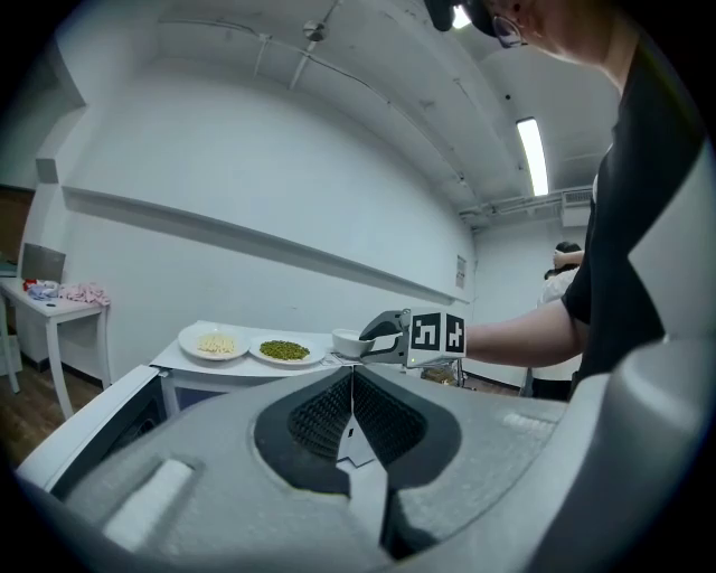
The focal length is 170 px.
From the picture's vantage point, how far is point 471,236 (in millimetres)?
3088

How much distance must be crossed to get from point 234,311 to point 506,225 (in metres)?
4.467

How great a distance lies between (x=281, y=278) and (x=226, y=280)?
1.360 ft

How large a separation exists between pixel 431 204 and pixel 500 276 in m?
2.048

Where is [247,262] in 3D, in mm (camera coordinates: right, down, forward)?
(-817, -167, 1135)

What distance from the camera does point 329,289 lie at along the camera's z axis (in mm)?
1510

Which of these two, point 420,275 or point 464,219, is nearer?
point 420,275

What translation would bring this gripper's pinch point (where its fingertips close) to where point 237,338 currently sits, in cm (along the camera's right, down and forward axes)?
(-23.8, 5.1, 17.0)

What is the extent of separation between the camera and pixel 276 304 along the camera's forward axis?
49.79 inches

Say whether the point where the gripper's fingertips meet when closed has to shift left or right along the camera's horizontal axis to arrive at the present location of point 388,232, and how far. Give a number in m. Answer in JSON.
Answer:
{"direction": "right", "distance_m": 0.330}

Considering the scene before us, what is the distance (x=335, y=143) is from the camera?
4.423 feet

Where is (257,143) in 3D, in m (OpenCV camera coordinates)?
(-0.774, -1.105, 0.979)

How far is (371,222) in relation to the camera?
1603 mm

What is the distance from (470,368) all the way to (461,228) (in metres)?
2.768

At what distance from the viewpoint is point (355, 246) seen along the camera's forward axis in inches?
59.10

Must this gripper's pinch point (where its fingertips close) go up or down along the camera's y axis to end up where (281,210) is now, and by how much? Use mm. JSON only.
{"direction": "up", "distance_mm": 602}

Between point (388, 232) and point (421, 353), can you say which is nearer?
point (421, 353)

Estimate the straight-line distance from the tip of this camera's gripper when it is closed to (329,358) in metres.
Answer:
0.248

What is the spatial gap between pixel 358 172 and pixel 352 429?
1.868 meters

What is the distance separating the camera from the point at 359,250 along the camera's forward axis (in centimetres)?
152.8

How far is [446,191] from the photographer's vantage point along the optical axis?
2378mm

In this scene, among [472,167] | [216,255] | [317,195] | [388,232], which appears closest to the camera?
[216,255]

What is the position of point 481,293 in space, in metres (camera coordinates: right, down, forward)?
(2.517, 0.183, 2.962)

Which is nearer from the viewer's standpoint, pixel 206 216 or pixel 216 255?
pixel 206 216

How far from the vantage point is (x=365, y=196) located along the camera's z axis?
155.5 centimetres

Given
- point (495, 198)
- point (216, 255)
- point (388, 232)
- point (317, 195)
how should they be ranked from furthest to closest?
point (495, 198)
point (388, 232)
point (317, 195)
point (216, 255)

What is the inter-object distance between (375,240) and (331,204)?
1.779 ft
